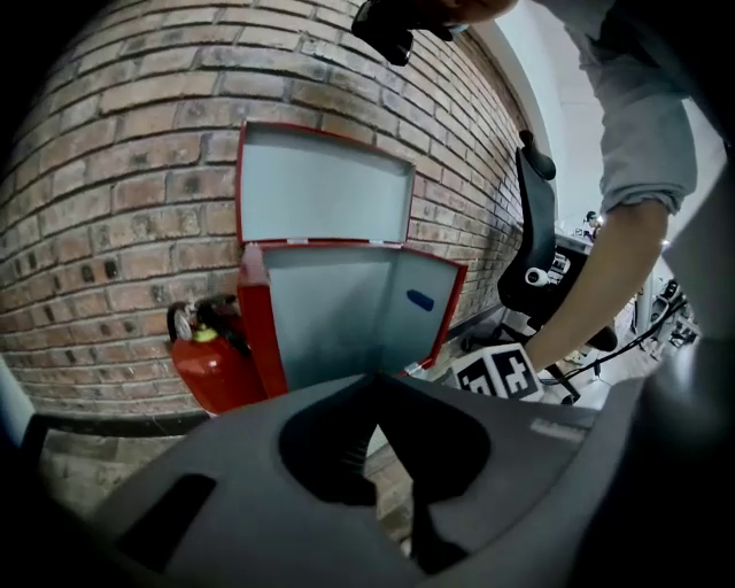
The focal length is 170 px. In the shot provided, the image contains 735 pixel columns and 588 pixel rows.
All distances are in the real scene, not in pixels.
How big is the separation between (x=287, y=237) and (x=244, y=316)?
22.5 centimetres

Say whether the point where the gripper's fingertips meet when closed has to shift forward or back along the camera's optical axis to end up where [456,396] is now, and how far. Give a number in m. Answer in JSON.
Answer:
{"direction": "back", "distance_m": 0.045}

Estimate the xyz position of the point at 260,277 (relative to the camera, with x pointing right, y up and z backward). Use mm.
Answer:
(-87, 12, -122)

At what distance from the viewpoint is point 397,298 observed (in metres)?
0.46

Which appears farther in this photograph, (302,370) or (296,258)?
(302,370)

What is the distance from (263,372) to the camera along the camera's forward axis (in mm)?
140

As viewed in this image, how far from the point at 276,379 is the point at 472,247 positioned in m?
0.82

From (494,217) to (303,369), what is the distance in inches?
40.47

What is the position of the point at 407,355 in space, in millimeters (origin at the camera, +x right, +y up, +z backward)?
(99, -174, -454)

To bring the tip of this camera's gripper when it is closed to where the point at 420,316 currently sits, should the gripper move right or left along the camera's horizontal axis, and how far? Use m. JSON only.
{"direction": "right", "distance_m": 0.110}

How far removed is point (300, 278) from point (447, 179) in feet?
1.68

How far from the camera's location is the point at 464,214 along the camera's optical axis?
0.57 metres

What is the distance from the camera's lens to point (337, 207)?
32.5 centimetres

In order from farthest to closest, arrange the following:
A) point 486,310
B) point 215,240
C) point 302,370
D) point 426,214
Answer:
point 486,310, point 426,214, point 302,370, point 215,240

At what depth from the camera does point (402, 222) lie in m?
0.43

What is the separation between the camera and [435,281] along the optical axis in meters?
0.35

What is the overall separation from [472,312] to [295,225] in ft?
3.65

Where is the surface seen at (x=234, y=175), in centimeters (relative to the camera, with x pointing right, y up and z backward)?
(-21.9, 18.9, -20.4)

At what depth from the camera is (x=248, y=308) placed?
0.11 meters

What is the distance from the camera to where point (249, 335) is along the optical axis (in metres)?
0.12

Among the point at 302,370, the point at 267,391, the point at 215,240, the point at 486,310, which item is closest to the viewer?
the point at 267,391

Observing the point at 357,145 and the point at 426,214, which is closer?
the point at 357,145

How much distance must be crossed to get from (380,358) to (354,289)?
0.30 meters

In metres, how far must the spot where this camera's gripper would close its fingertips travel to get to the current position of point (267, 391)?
0.13

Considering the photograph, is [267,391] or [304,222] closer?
[267,391]

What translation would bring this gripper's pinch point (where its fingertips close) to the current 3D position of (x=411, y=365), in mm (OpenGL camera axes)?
(76, -100, -229)

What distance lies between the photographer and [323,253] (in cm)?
31.9
